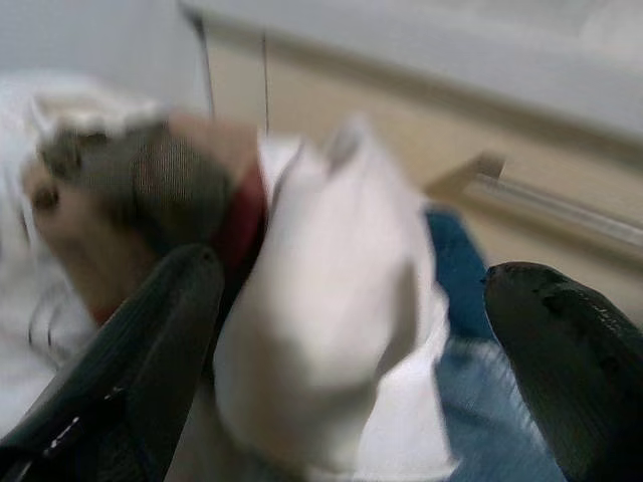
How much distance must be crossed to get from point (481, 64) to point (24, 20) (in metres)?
0.263

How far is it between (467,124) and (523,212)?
0.074 meters

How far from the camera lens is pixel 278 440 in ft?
0.357

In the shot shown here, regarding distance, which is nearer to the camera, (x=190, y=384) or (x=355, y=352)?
(x=190, y=384)

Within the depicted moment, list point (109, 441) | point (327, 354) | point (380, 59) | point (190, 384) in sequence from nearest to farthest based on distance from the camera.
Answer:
point (109, 441) → point (190, 384) → point (327, 354) → point (380, 59)

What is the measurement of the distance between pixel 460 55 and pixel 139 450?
0.264 m

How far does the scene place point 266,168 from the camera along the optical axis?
0.137 meters

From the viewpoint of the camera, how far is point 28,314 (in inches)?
5.92

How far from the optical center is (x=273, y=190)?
0.134m

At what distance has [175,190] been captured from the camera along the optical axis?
0.449 feet

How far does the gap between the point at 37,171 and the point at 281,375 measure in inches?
4.51

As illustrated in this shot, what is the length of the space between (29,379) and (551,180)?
29.2 cm

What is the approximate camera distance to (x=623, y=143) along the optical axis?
0.238m

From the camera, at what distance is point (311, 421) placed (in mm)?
106

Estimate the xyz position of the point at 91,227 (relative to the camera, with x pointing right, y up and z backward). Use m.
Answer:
(-0.077, 0.003, -0.135)

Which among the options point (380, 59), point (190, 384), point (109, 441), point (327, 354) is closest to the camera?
point (109, 441)

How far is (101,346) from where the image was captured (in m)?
0.063

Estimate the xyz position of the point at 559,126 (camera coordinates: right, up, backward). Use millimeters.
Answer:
(143, 67, -245)

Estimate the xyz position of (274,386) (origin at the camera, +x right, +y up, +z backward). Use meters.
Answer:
(-0.012, -0.039, -0.106)

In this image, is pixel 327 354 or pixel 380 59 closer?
pixel 327 354

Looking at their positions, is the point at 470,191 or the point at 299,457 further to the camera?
the point at 470,191

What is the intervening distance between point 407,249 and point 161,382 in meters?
0.090

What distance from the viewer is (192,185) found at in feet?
0.448
